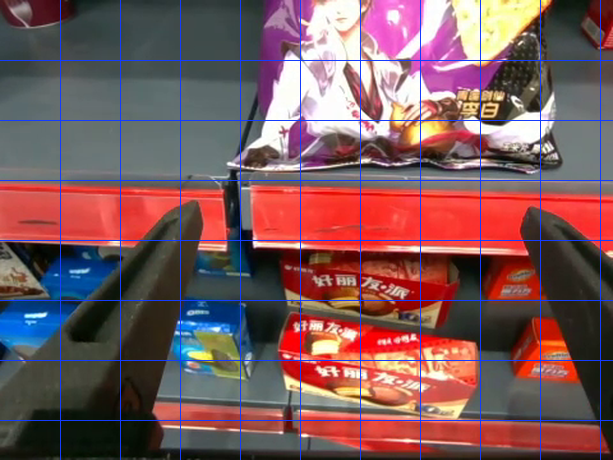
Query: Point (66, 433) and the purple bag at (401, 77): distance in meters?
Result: 0.194
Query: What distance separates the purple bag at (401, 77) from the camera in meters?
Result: 0.204
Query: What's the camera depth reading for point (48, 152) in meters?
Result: 0.279
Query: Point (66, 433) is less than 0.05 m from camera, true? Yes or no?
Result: no
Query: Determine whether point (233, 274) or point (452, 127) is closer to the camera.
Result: point (452, 127)
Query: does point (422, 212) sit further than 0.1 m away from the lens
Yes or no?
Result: yes
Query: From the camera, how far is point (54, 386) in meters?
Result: 0.067
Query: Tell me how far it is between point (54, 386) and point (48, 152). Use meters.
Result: 0.257
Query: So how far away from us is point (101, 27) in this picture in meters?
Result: 0.408
